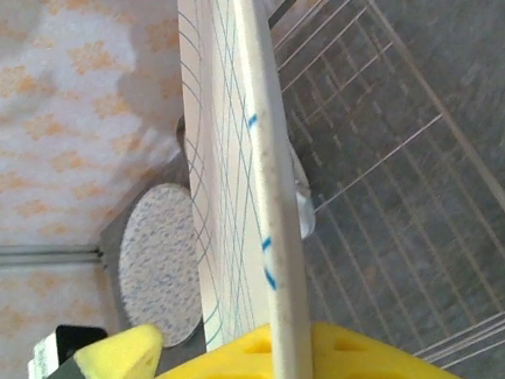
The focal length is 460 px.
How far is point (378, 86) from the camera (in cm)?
54.9
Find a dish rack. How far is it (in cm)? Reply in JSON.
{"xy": [425, 260], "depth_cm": 49.1}
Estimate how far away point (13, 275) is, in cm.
84.7
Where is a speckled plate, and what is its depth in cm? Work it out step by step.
Pixel: (158, 271)
Opposite edges: (151, 190), (164, 334)
Size in the image = sqrt((164 - 151)^2 + (334 - 190)^2) = 145 px
Real size ≈ 23.7 cm
Depth = focal length * real size / size in the image = 460 * 23.7 / 145 = 75.2 cm
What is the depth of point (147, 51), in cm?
57.7
